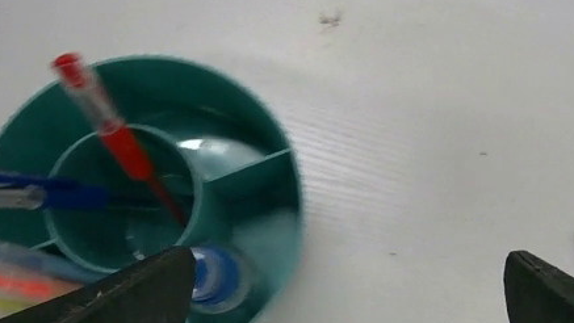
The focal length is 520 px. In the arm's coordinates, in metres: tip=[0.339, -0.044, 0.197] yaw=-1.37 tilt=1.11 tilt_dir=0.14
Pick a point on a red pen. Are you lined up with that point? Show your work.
Red pen: pixel (79, 80)
Going straight down, the gripper lands at: (318, 290)
Error right in the picture ≈ -0.093 m
Error up in the picture ≈ 0.065 m
Picture right, in the arm's axes = (cos(yaw), sin(yaw)) = (cos(-1.37), sin(-1.37)) = (0.199, -0.980)
Picture up, in the arm's axes = (-sin(yaw), cos(yaw)) = (0.980, 0.199)
Move = error right * picture right + error up * picture up = -0.093 * (0.199, -0.980) + 0.065 * (0.980, 0.199) = (0.045, 0.104) m
Target = tip + move = (0.339, -0.044) + (0.045, 0.104) = (0.384, 0.060) m
Distance to move = sqrt(0.045^2 + 0.104^2) = 0.113 m
Lined up (within 0.02 m)? 0.113 >= 0.02, so no
